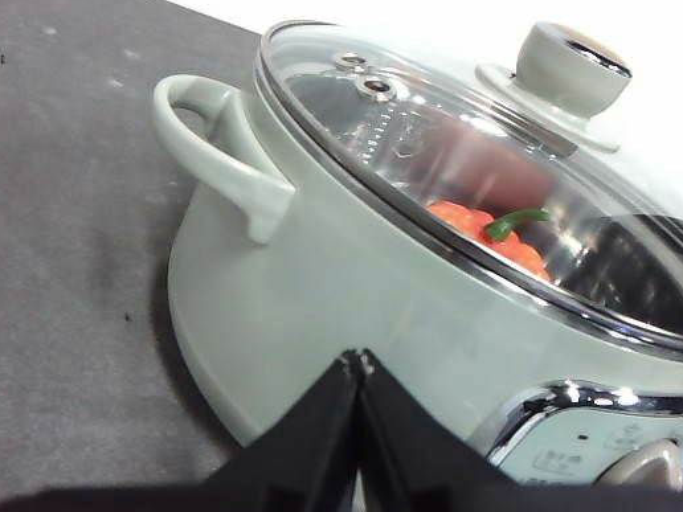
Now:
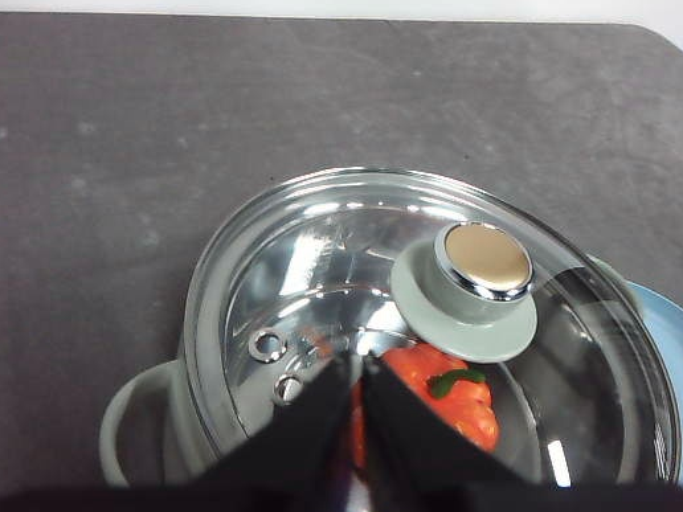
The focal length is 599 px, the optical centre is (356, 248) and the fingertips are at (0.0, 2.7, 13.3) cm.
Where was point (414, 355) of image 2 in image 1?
[466, 209]
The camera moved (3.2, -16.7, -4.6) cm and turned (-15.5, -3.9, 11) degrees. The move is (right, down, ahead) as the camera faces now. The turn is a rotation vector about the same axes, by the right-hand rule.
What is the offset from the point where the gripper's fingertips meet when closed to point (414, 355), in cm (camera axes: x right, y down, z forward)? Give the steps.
Match in image 1: (466, 209)
Lens distortion: small
Without the rotation = (466, 209) rotated by (15.5, 3.9, -11) degrees = (490, 11)
Parallax in y = 11 - 355 = -344 px
Pixels from centre = 11 - 248 = -237 px
Depth = (focal length * move down - pixels from centre * move ahead) / parallax = (599 * (-16.7) - (-237) * (-4.6)) / (-344) = (-10003.3 - 1090.2) / (-344) = -11093.5 / (-344) = 32.2 cm
Right of the camera = (x - centre x) * depth / focal length = (414 - 356) * 32.2 / 599 = 3.1 cm
Down from the camera = (y - centre y) * depth / focal length = (355 - 248) * 32.2 / 599 = 5.8 cm
Offset = (right, down, depth) - fingertips = (3.1, 5.8, 32.2) - (0.0, 2.7, 13.3) = (3.1, 3.1, 18.9) cm
Between the fingers? no
